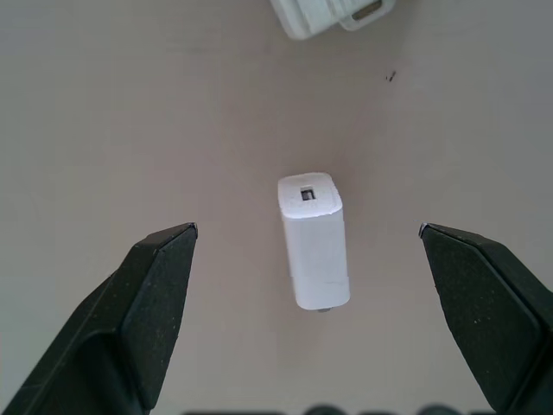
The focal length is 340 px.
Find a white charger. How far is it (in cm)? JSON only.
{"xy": [309, 202], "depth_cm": 13.3}
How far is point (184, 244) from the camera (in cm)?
9.3
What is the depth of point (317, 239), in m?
0.131
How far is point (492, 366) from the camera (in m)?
0.070
